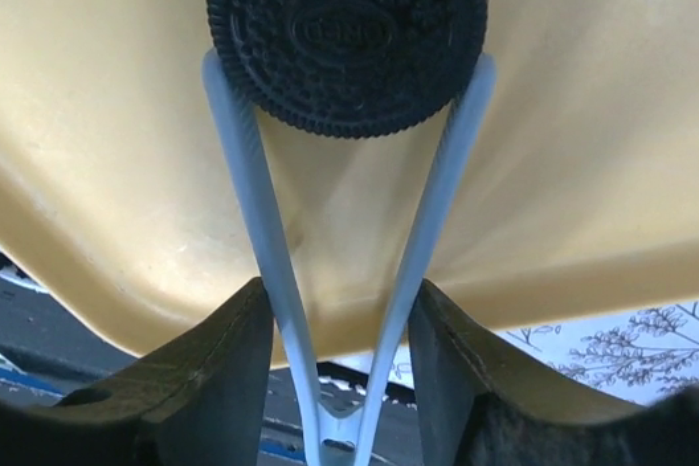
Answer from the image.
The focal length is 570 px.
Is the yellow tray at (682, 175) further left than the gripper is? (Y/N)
N
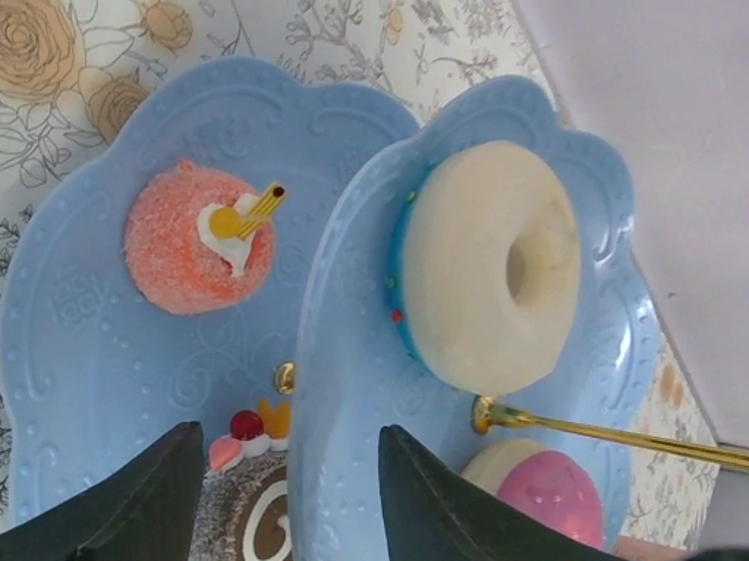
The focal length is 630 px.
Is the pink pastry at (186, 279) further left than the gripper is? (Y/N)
Y
